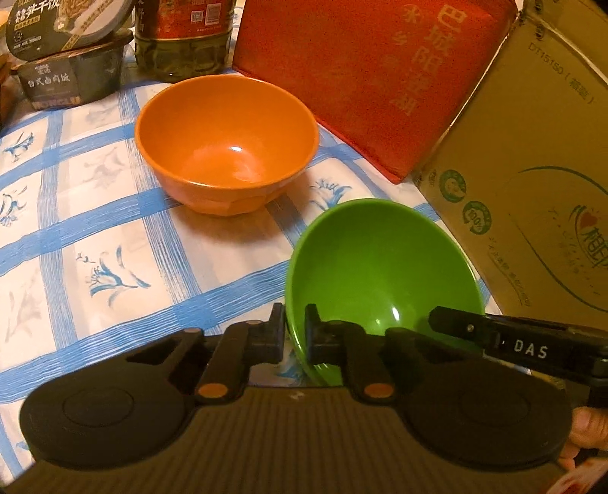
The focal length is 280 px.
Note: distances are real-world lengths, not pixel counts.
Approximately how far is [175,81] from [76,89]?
15.0 centimetres

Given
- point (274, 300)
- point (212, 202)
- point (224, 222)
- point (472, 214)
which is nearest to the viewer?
point (212, 202)

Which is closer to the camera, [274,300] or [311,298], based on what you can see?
[311,298]

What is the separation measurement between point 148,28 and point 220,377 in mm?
427

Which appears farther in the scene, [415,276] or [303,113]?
[303,113]

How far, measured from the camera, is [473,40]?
0.573 ft

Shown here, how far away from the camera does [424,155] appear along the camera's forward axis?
307 mm

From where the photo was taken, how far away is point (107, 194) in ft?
0.73

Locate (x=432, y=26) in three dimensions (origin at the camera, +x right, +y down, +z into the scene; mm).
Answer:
(129, -204, 189)

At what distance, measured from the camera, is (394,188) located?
1.051 feet

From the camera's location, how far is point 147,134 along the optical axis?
187 millimetres

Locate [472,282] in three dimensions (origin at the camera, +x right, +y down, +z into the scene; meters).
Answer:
(0.131, 0.031, 0.181)

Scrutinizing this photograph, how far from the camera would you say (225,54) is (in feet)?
1.20

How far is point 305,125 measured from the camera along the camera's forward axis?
22.9 cm

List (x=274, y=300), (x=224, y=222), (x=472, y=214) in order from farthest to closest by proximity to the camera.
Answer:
(x=472, y=214) > (x=224, y=222) > (x=274, y=300)

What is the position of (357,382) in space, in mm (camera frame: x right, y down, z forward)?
(15, 35, 63)

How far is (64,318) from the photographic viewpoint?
158 millimetres

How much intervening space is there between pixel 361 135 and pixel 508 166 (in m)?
0.18

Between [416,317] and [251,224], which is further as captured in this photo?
[251,224]

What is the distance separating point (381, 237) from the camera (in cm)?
20.6

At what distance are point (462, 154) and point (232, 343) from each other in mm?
312

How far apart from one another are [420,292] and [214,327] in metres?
0.16

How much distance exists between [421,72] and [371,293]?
223 millimetres
